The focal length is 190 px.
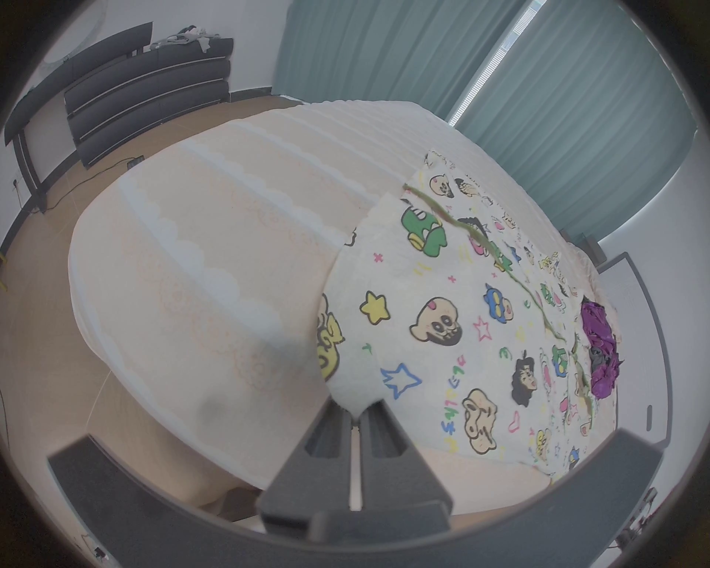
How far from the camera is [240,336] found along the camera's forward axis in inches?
3.42

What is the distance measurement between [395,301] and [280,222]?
0.10 meters

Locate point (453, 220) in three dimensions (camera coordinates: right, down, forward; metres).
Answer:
(0.118, -0.076, 0.208)

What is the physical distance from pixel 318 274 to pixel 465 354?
0.398 feet

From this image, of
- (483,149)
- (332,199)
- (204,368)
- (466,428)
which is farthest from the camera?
(483,149)

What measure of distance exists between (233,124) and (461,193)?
32.9 cm

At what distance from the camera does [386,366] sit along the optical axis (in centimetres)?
10.0

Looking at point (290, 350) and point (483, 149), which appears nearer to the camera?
point (290, 350)

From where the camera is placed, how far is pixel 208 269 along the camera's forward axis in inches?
3.69

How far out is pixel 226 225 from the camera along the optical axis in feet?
0.36

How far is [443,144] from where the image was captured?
464mm

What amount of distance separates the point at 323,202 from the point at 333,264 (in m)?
0.06

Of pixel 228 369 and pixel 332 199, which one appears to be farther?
pixel 332 199

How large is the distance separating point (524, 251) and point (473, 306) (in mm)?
276

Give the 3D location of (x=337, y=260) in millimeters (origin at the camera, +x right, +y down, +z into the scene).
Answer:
(-11, -16, 128)

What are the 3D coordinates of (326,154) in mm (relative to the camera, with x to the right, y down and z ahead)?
(-32, -152, 197)

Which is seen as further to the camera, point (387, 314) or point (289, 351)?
point (387, 314)

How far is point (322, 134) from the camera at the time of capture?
22.1cm

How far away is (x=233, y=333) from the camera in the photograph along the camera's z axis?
3.39 inches

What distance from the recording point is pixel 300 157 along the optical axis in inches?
6.92

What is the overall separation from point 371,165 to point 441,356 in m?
0.23

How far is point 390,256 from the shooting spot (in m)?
0.14

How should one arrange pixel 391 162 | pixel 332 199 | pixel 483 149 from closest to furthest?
1. pixel 332 199
2. pixel 391 162
3. pixel 483 149
